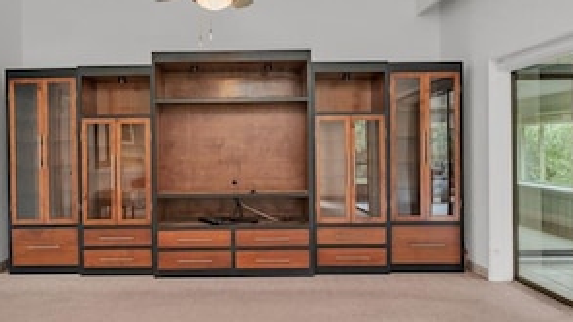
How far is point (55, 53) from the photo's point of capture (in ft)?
20.3

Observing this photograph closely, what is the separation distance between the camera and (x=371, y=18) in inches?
259

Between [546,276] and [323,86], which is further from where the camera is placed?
[323,86]

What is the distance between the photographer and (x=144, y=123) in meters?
5.55

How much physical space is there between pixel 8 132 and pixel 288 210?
130 inches

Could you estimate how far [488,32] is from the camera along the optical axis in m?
5.44

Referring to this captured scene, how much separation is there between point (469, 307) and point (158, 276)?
307cm

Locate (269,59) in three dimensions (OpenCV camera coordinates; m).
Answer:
(-0.21, -1.10, 5.51)

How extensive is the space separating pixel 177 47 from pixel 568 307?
488cm

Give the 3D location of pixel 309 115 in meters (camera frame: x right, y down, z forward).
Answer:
(0.22, -0.49, 5.56)

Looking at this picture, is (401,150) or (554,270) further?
(401,150)

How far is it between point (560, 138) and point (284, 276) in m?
2.94

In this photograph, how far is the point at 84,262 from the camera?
5.48 m

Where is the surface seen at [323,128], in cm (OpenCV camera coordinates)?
(38, -36, 577)

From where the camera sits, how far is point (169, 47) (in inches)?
248

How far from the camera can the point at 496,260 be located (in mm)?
5493

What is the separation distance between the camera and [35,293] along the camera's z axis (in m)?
4.81

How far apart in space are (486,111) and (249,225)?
2.74 m

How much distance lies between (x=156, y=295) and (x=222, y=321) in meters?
1.01

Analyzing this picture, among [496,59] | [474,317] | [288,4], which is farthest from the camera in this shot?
[288,4]

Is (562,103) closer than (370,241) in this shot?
Yes

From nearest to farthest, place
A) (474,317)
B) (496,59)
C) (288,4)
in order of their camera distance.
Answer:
(474,317), (496,59), (288,4)

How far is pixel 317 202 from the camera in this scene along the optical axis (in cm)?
570
